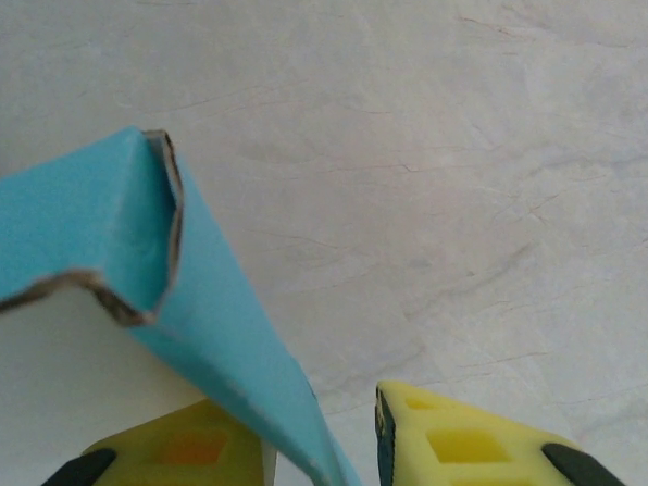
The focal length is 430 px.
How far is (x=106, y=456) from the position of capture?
62 mm

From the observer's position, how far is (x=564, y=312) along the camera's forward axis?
279 millimetres

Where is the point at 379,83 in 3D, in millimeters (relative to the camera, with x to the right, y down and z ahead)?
(36, -103, 274)

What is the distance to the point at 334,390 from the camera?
10.28 inches

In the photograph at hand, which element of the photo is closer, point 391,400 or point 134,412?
point 391,400

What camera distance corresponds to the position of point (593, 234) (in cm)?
28.4

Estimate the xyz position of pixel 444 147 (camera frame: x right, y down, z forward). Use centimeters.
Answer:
(7.8, -6.2, 27.6)

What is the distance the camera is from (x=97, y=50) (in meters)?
0.256

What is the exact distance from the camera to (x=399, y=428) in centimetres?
7.1

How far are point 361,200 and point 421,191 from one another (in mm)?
39

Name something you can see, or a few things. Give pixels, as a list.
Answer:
- paper box [75,219]

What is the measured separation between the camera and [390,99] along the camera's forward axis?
0.899ft

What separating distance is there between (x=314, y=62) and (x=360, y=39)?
0.111 ft

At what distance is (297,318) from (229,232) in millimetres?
66

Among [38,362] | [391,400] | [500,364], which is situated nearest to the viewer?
[391,400]

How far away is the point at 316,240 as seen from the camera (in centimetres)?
26.5

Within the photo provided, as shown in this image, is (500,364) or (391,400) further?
(500,364)
